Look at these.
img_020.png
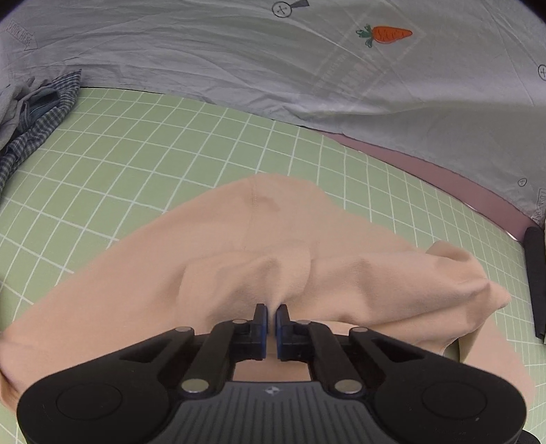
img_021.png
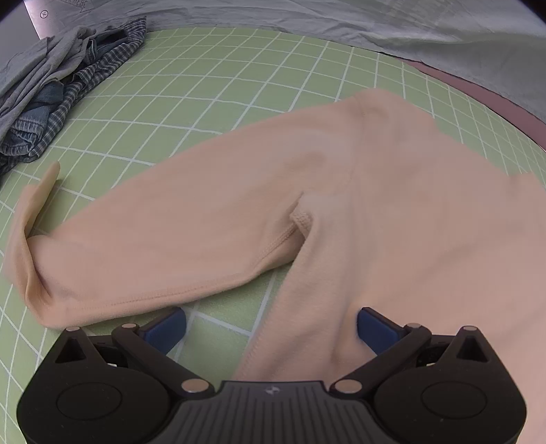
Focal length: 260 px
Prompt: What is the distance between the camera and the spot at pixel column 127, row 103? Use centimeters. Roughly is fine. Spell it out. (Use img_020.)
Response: Thirty-four centimetres

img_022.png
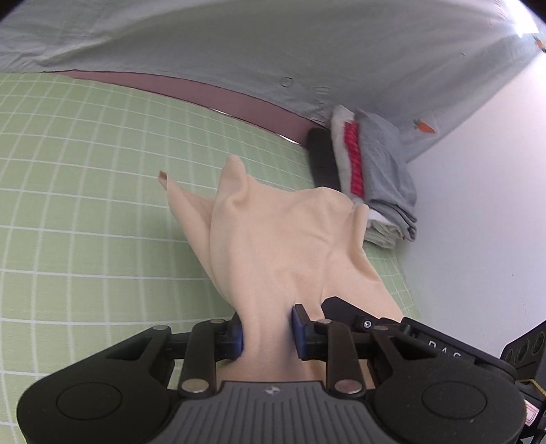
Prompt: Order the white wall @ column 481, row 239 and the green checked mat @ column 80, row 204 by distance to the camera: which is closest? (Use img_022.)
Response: The green checked mat

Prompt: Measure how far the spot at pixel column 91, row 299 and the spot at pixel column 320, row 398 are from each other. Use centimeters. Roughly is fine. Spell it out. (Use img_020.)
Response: Twenty centimetres

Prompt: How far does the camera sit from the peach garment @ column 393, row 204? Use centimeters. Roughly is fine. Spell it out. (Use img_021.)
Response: Eighteen centimetres

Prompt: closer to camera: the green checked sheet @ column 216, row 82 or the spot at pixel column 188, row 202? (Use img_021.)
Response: The spot at pixel column 188, row 202

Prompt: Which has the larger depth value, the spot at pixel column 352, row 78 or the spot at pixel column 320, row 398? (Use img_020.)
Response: The spot at pixel column 352, row 78

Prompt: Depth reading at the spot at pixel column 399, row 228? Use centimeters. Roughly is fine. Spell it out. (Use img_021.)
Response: Seventeen centimetres

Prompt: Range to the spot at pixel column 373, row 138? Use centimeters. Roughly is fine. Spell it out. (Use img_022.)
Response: Fifty-two centimetres

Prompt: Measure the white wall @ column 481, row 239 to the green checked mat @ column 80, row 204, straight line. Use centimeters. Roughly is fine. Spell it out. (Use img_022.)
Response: Seventy-eight centimetres

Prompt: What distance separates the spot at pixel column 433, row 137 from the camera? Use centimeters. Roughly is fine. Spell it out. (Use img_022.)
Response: Sixty-two centimetres

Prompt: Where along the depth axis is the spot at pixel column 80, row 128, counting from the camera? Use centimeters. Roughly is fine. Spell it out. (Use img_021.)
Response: Twenty-three centimetres

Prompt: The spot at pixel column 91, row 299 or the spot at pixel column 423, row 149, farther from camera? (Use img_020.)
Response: The spot at pixel column 423, row 149

